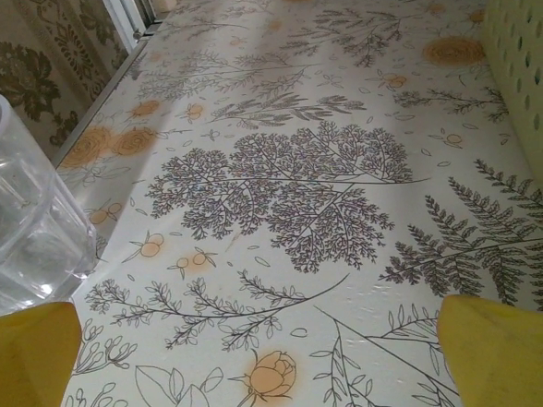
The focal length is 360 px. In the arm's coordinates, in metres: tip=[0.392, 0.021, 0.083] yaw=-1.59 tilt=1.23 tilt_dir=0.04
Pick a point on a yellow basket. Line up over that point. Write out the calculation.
Yellow basket: at (512, 24)
Spot straight below the gripper: (286, 387)
Gap right in the image ~ 0.143 m
Gap up in the image ~ 0.158 m
Image right, in the arm's axes = (cos(yaw), sin(yaw)) = (cos(-1.59), sin(-1.59)) = (-0.019, -1.000)
Image up, in the arm's axes = (-sin(yaw), cos(yaw)) = (1.000, -0.019)
Move = gap right * image right + gap up * image up = 0.143 * (-0.019, -1.000) + 0.158 * (1.000, -0.019) = (0.155, -0.146) m
Target = tip + move = (0.392, 0.021) + (0.155, -0.146) = (0.547, -0.125) m
Length of the move = sqrt(0.155**2 + (-0.146)**2) = 0.213 m
Lined up already (within 0.02 m)? 0.213 >= 0.02, so no
